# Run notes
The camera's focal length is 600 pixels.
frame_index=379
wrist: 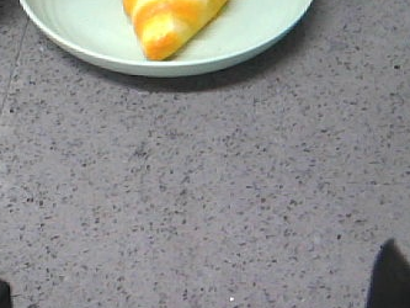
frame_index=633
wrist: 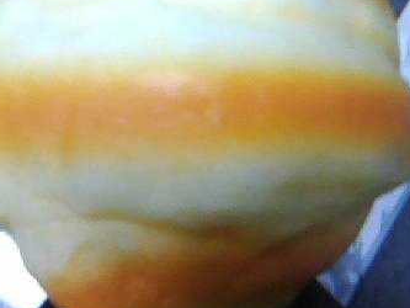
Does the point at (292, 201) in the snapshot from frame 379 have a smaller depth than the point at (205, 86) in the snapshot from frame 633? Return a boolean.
False

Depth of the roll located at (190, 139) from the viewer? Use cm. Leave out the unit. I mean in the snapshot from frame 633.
7.9

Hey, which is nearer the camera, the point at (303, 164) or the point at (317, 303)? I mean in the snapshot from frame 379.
point at (317, 303)

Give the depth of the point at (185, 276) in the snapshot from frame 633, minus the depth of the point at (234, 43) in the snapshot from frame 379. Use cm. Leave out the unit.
-29.8

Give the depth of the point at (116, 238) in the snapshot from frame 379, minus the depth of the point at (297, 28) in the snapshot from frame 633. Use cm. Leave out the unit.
21.6

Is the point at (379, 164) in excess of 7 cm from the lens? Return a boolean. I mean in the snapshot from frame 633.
True

